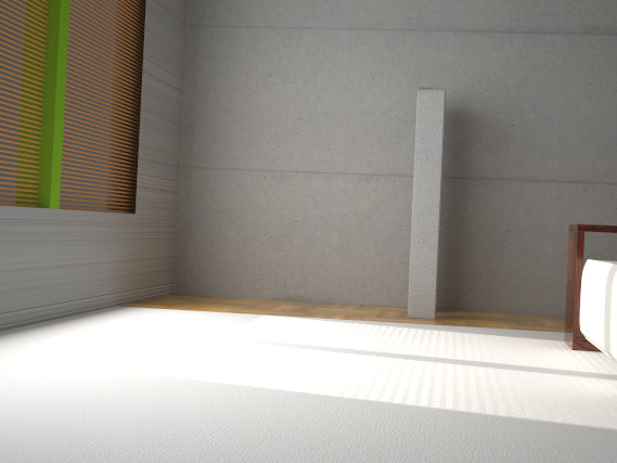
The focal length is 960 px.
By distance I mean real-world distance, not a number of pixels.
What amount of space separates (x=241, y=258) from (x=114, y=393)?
4.70 m

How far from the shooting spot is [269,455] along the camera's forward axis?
263cm

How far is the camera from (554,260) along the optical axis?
7773 millimetres

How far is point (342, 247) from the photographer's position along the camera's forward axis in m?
8.03

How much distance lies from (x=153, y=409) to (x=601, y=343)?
2.39 metres

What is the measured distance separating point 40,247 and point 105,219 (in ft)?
3.40

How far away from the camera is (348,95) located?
26.3 feet

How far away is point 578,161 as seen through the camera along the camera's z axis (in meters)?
7.74

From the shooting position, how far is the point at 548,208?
7.78 meters

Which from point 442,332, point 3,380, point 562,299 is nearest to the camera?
point 3,380

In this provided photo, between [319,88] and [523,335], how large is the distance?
9.85 feet

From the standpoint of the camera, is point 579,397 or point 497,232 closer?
point 579,397

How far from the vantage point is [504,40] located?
7829 millimetres

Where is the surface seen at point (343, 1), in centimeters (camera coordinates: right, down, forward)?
(29, -194, 803)

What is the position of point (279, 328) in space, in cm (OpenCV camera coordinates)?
(-18, 59, 591)

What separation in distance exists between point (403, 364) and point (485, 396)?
2.68 ft

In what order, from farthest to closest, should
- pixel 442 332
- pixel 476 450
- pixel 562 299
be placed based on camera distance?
1. pixel 562 299
2. pixel 442 332
3. pixel 476 450

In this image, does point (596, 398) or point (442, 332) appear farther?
point (442, 332)

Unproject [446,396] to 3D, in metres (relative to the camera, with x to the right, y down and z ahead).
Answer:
(0.53, 0.64, 3.71)

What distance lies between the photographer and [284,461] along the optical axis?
258 centimetres

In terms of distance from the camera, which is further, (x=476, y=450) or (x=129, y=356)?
(x=129, y=356)

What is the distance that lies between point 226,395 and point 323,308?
3970 millimetres

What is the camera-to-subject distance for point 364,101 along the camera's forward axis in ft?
26.3
